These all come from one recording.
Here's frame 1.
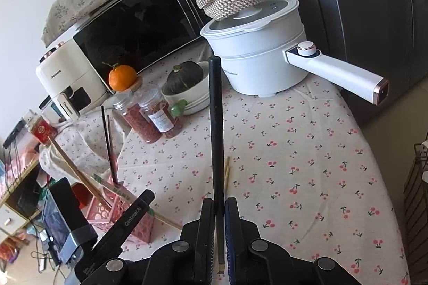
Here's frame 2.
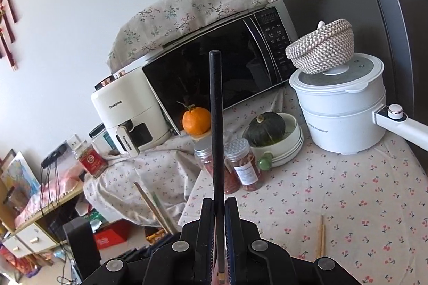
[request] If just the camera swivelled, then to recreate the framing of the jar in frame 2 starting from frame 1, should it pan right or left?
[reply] Left.
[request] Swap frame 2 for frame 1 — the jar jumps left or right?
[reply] Left.
